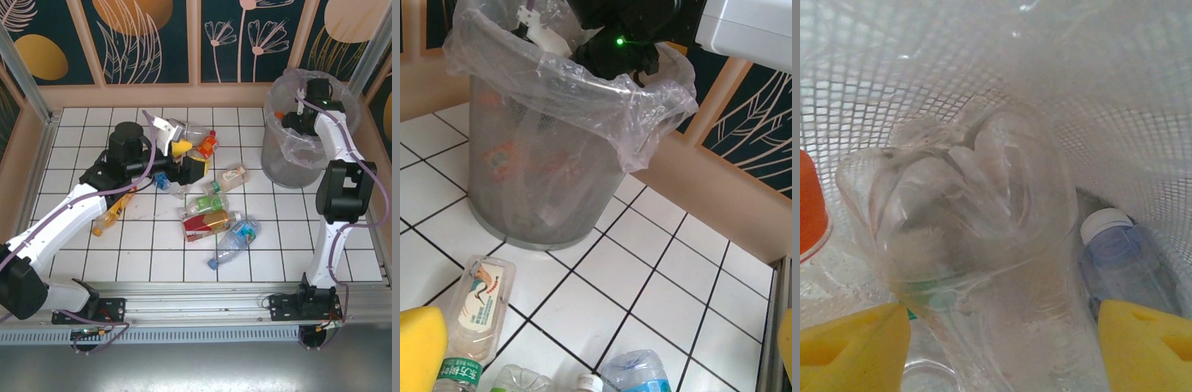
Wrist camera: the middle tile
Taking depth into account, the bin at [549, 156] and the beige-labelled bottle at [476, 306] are 175 millimetres apart.
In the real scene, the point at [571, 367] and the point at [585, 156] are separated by 245 millimetres, point to point.
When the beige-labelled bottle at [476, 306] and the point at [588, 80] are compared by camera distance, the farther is the beige-labelled bottle at [476, 306].
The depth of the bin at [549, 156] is 382 millimetres.
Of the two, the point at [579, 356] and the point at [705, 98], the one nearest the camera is the point at [579, 356].
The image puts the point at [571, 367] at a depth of 392 millimetres.
